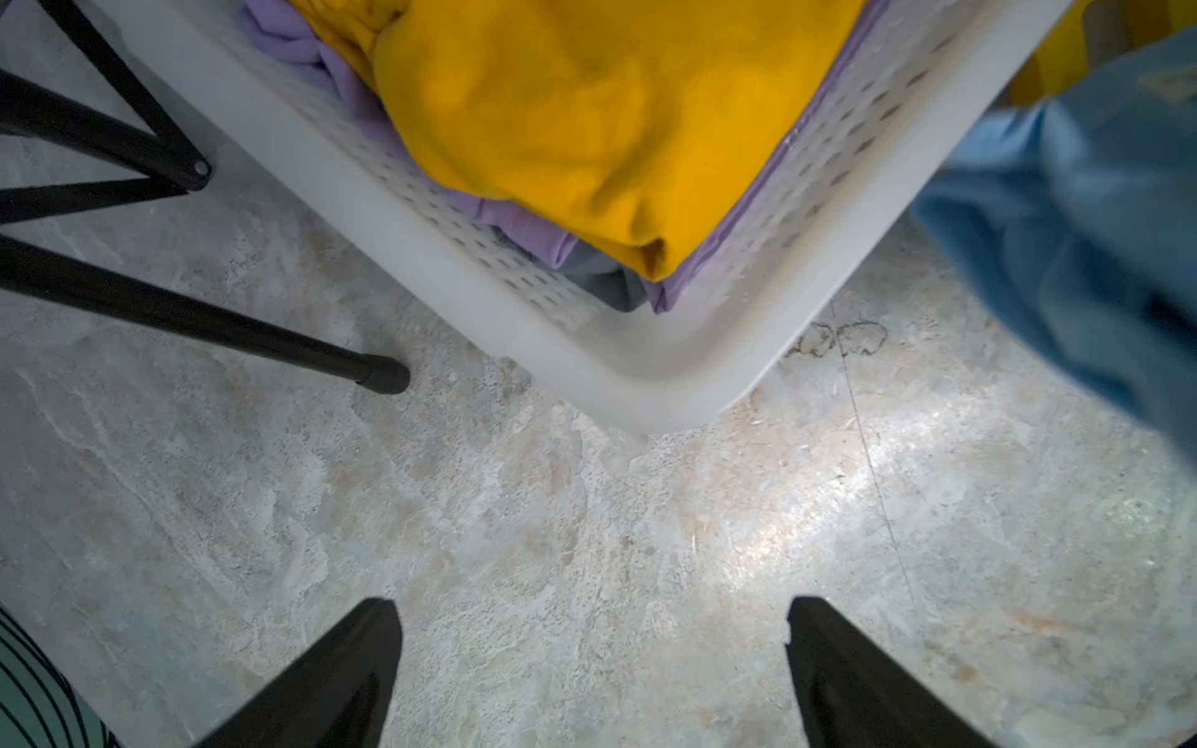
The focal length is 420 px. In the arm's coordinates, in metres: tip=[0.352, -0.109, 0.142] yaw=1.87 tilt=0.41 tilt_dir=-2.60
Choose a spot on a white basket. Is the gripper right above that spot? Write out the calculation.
White basket: at (654, 372)
Going straight down, the gripper lands at: (619, 457)
Error right in the image ≈ 0.015 m
Error up in the image ≈ 0.050 m
Image right, in the arm's axes = (cos(yaw), sin(yaw)) = (cos(1.87), sin(1.87)) = (-0.295, 0.956)
Image up, in the arm's axes = (-sin(yaw), cos(yaw)) = (-0.956, -0.295)
Move = error right × image right + error up × image up = 0.015 × (-0.295, 0.956) + 0.050 × (-0.956, -0.295) = (-0.052, 0.000) m
New position = tip + move = (0.352, -0.109) + (-0.052, 0.000) = (0.300, -0.109) m
Length of the move = √((-0.052)² + 0.000²) = 0.052 m
Lined up (within 0.02 m)? 0.052 ≥ 0.02, so no
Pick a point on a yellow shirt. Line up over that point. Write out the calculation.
Yellow shirt: at (613, 113)
Going straight down, the gripper lands at: (619, 457)
Error right in the image ≈ 0.003 m
Error up in the image ≈ 0.116 m
Image right, in the arm's axes = (cos(yaw), sin(yaw)) = (cos(1.87), sin(1.87)) = (-0.295, 0.956)
Image up, in the arm's axes = (-sin(yaw), cos(yaw)) = (-0.956, -0.295)
Move = error right × image right + error up × image up = 0.003 × (-0.295, 0.956) + 0.116 × (-0.956, -0.295) = (-0.112, -0.031) m
New position = tip + move = (0.352, -0.109) + (-0.112, -0.031) = (0.240, -0.140) m
Length of the move = √((-0.112)² + (-0.031)²) = 0.116 m
Lined up to begin with (within 0.02 m)? 0.116 ≥ 0.02, so no
